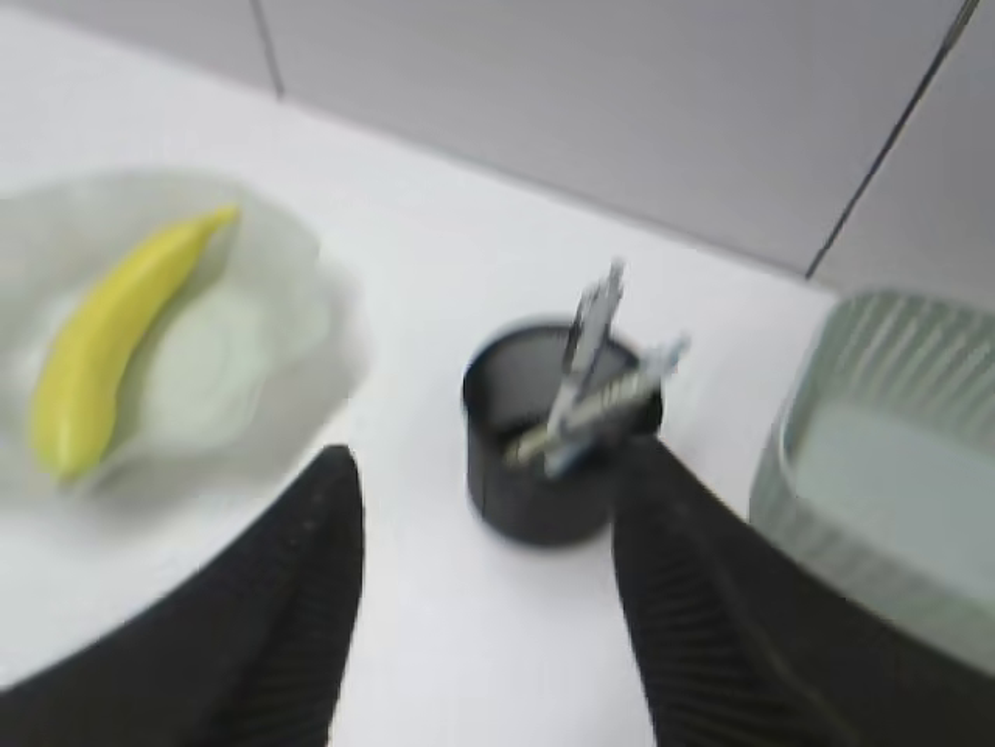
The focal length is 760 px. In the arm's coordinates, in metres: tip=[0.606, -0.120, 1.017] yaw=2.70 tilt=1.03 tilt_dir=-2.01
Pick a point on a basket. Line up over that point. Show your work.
Basket: at (886, 466)
Going straight down, the gripper lands at: (490, 730)
Error right in the image ≈ 0.203 m
Error up in the image ≈ 0.119 m
Image right, in the arm's axes = (cos(yaw), sin(yaw)) = (cos(2.70), sin(2.70)) = (-0.904, 0.427)
Image up, in the arm's axes = (-sin(yaw), cos(yaw)) = (-0.427, -0.904)
Move = error right × image right + error up × image up = 0.203 × (-0.904, 0.427) + 0.119 × (-0.427, -0.904) = (-0.234, -0.021) m
New position = tip + move = (0.606, -0.120) + (-0.234, -0.021) = (0.372, -0.141) m
Distance to move = √((-0.234)² + (-0.021)²) = 0.235 m
Lined up before the move (within 0.02 m)? 0.235 ≥ 0.02, so no
